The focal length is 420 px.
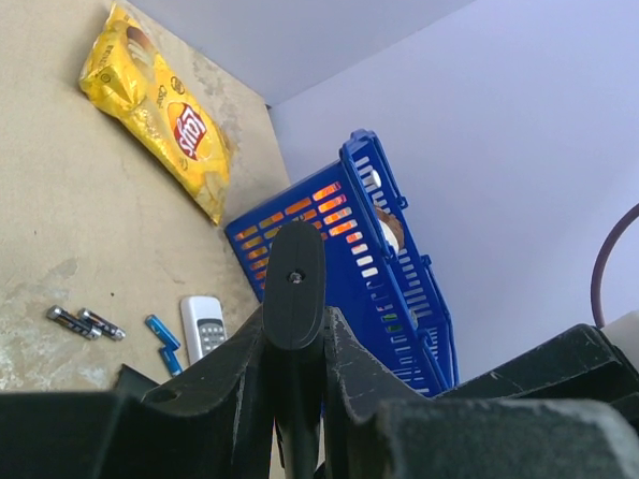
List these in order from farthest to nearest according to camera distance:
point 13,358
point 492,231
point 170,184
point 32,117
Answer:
1. point 492,231
2. point 170,184
3. point 32,117
4. point 13,358

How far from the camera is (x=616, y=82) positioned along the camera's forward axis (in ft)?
2.341

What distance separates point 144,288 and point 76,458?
409 mm

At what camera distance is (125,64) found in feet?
1.441

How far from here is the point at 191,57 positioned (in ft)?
2.187

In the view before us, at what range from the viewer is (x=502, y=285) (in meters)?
0.765

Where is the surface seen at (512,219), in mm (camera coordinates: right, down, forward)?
(355, -36, 763)

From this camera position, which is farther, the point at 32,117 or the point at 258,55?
the point at 258,55

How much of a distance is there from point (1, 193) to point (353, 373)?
13.44 inches

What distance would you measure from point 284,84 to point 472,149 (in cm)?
40.5

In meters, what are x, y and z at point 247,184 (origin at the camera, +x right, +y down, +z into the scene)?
(-0.118, -0.091, 0.691)

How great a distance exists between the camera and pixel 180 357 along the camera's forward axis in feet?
1.374

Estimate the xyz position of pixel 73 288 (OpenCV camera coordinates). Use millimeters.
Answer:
(-201, 40, 341)

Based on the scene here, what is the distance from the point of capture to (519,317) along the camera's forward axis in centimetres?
75.1

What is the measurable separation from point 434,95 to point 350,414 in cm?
85.6

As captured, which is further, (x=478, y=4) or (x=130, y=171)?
(x=478, y=4)

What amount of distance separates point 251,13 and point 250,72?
0.150m

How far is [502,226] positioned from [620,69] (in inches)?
12.94

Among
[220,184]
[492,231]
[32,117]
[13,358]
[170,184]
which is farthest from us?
[492,231]

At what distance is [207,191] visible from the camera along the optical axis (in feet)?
1.731

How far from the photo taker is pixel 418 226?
0.826 m

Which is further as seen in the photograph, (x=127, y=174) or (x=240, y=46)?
(x=240, y=46)

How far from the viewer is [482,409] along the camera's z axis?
0.108 ft
